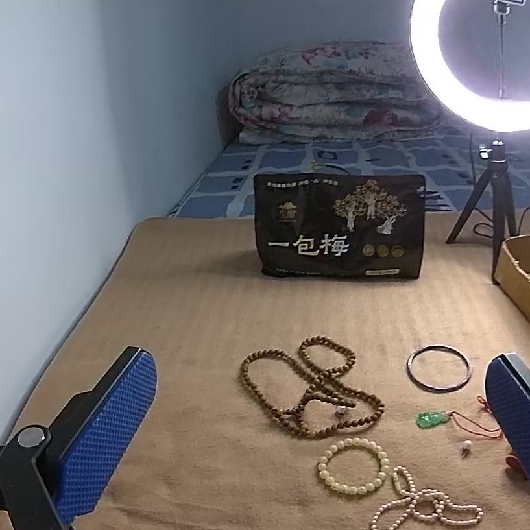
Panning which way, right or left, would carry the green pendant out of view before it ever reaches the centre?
left

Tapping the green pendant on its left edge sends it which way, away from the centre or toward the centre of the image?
away from the centre

